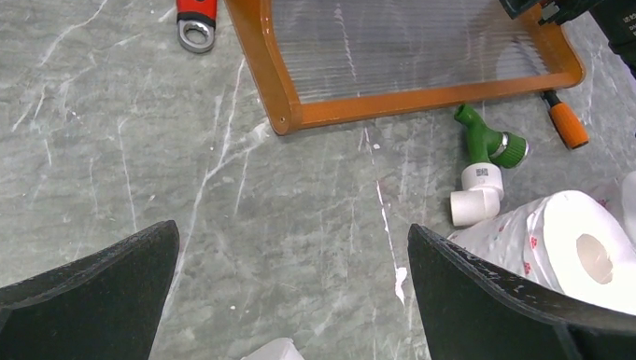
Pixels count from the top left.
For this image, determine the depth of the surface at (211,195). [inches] 12.3 inches
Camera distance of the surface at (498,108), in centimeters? 52.1 centimeters
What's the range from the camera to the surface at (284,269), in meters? 0.315 meters
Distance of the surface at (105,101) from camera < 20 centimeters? no
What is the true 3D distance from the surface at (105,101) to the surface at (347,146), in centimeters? 21.1 centimeters
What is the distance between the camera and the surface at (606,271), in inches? 12.2 inches
